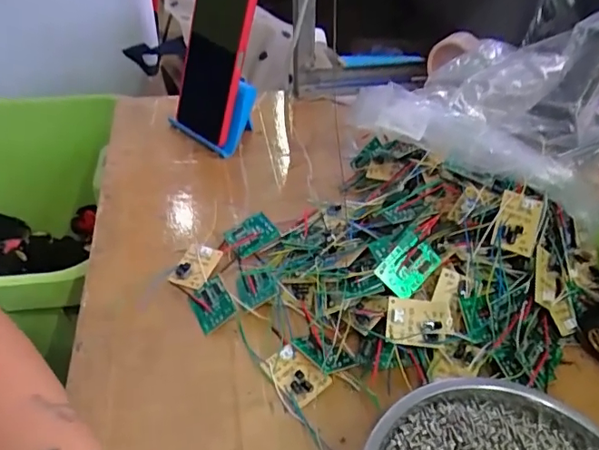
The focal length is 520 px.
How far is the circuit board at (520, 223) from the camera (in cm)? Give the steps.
Edge pixels: (523, 193), (507, 251)
Physical size ≈ 4.1 cm
Size in pixels = √((523 − 507)² + (251 − 193)²) = 60 px
Distance = focal length × physical size ÷ size in pixels = 520 × 4.1 ÷ 60 = 35.5 cm
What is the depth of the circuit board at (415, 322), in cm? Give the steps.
Edge pixels: (386, 322), (452, 322)
Physical size ≈ 4.4 cm
Size in pixels = 452 − 386 = 66 px
Distance = focal length × physical size ÷ size in pixels = 520 × 4.4 ÷ 66 = 34.7 cm
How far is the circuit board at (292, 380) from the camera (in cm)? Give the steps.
Edge pixels: (272, 355), (318, 395)
Physical size ≈ 4.0 cm
Size in pixels = √((318 − 272)² + (395 − 355)²) = 61 px
Distance = focal length × physical size ÷ size in pixels = 520 × 4.0 ÷ 61 = 34.1 cm
